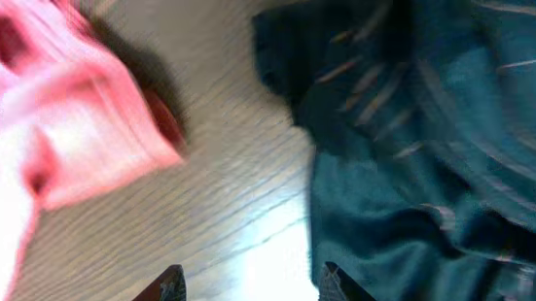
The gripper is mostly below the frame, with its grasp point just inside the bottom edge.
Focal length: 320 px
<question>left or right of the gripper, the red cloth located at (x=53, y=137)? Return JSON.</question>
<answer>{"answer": "left"}</answer>
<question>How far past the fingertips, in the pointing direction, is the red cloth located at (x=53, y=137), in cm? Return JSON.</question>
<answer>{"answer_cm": 11.3}</answer>
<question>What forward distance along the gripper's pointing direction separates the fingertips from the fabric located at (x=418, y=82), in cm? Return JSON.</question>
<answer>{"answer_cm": 4.7}</answer>
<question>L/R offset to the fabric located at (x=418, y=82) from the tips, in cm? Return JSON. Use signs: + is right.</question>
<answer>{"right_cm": 6.2}</answer>
